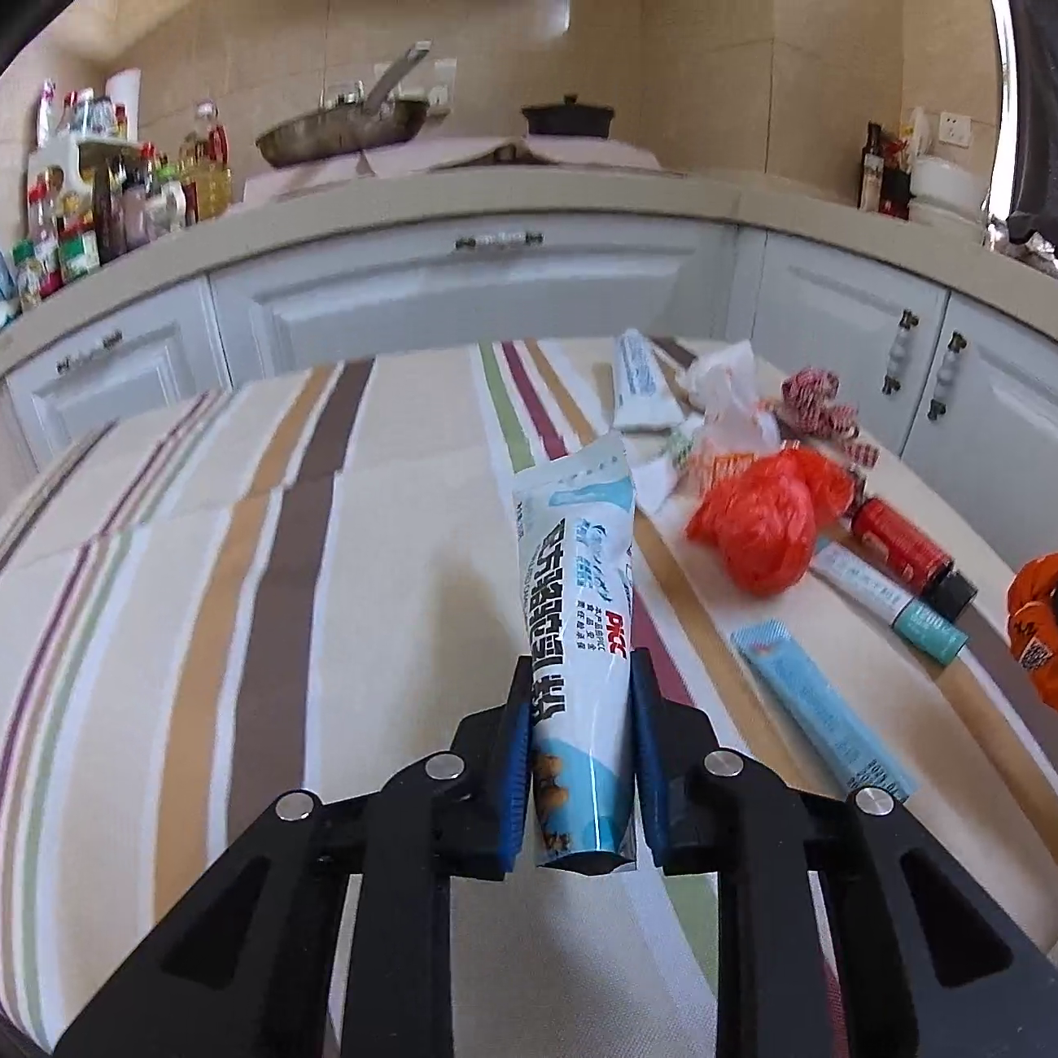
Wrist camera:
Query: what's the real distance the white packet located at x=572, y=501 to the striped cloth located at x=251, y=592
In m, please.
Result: 0.151
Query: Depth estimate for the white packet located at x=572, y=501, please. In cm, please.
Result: 14.9
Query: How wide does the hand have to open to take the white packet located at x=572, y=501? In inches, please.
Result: 0.9
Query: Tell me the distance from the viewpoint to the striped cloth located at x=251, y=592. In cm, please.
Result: 18.4
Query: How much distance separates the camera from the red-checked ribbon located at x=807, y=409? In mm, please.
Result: 308
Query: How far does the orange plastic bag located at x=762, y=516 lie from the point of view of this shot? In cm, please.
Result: 17.3
